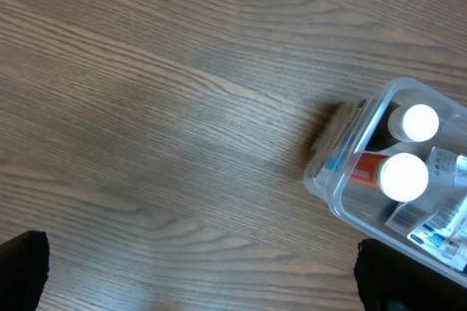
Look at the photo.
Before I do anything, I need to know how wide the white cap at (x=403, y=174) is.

Something like 3.4cm.

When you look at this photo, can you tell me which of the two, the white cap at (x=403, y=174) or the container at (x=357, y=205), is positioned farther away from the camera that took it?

It's the container.

